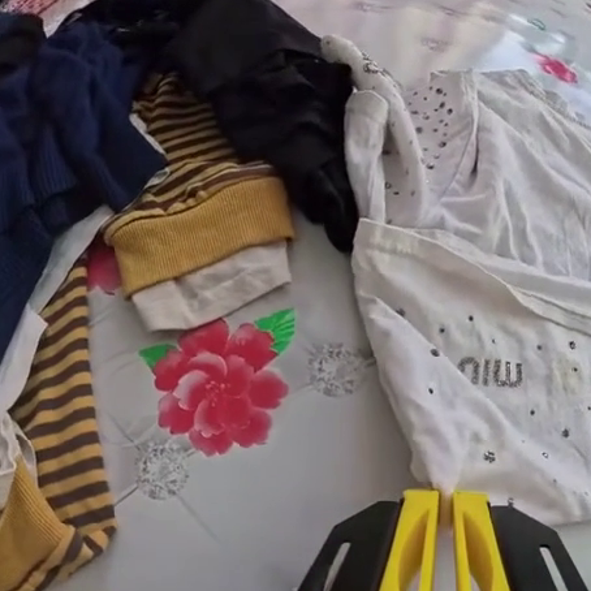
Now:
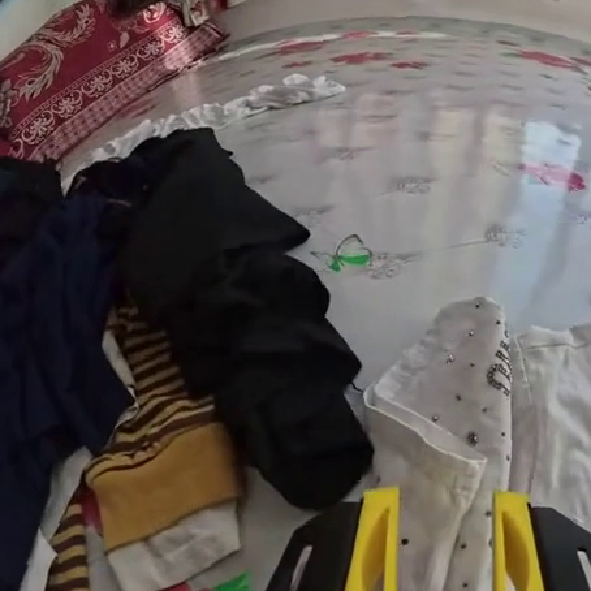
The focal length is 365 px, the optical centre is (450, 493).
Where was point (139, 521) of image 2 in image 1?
[175, 260]
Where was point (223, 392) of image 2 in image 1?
[279, 153]
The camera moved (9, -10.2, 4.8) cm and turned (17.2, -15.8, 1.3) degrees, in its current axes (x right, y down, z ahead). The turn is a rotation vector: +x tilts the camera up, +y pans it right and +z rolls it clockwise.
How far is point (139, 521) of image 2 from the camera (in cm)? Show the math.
In image 1: (175, 260)
Lens distortion: too large to triangulate
Depth by eye ≈ 19.4 cm
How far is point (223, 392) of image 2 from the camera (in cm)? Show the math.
In image 1: (279, 153)
Lens distortion: too large to triangulate
Depth by eye ≈ 21.0 cm
